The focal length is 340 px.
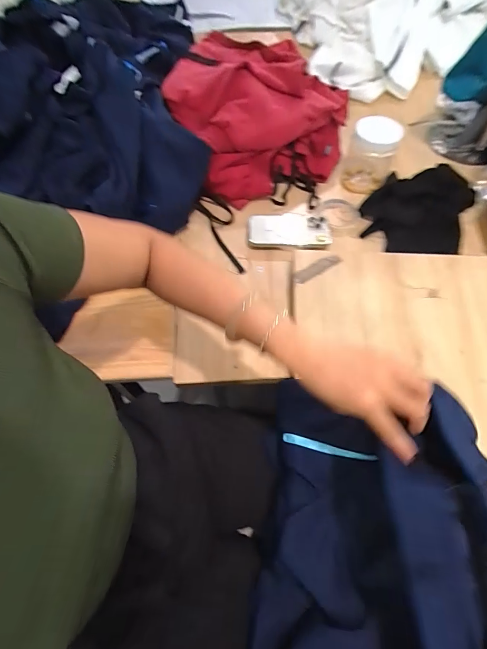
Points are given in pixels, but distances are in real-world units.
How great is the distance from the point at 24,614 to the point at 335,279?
22.31 inches

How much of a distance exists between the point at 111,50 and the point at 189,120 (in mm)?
209

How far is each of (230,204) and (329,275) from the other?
286mm

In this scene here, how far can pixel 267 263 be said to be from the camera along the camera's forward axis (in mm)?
690

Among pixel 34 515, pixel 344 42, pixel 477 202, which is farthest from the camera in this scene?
pixel 344 42

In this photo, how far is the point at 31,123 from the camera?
0.61 metres

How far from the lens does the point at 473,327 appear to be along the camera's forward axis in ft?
1.84

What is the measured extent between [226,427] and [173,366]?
13.4 centimetres

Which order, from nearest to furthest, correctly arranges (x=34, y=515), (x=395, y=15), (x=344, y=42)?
(x=34, y=515), (x=395, y=15), (x=344, y=42)

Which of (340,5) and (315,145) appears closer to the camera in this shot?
(315,145)

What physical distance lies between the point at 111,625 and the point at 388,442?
345 millimetres

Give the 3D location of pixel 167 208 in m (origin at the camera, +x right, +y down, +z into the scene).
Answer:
(-0.146, -0.223, 0.662)

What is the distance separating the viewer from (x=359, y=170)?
2.685 ft

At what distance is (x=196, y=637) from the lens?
1.330 feet

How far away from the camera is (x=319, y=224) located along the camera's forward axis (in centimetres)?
70.2

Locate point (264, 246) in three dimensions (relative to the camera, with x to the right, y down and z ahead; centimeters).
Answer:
(4.3, -15.6, 69.1)

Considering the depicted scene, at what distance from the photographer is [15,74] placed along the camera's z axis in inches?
24.20

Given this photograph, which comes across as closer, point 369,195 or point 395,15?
point 369,195

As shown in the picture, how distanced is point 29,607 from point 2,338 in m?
0.17

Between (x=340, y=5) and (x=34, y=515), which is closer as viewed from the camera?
(x=34, y=515)

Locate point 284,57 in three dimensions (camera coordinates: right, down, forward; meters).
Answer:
(0.087, -0.567, 0.731)

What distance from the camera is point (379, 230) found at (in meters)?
0.72

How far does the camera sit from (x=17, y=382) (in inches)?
8.98
